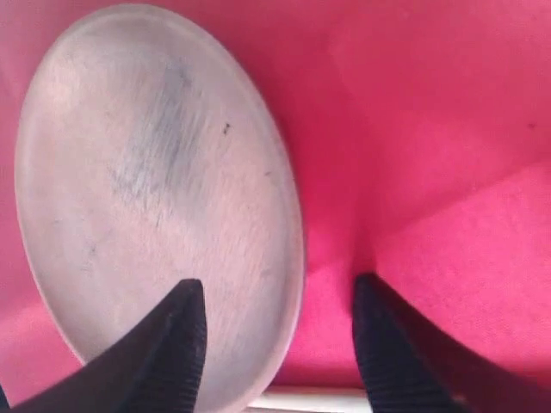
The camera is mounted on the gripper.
If the camera swivels sideways, in which direction, right or left, is the plate near (145, 188) lost before it is ever centred? right
If a pan meant to centre the plate near (145, 188) went the wrong way, which edge of the view would the plate near (145, 188) drift toward, right or left? left
Would a gripper entering from the right border of the photo reach the cloth near (448, 215) sooner than one entering from the left border? yes
